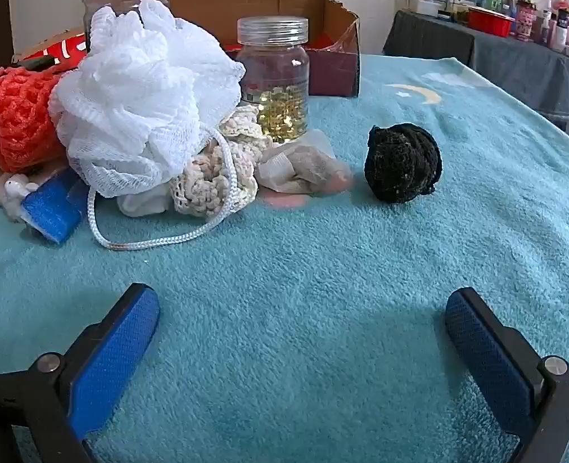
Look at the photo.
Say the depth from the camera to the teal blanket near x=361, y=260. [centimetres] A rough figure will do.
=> 13 cm
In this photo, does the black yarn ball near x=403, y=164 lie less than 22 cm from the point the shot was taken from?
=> yes
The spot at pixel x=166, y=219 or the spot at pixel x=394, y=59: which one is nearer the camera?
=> the spot at pixel x=166, y=219
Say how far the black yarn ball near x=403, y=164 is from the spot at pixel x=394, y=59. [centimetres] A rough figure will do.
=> 41 cm
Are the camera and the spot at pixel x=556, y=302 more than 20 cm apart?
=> no
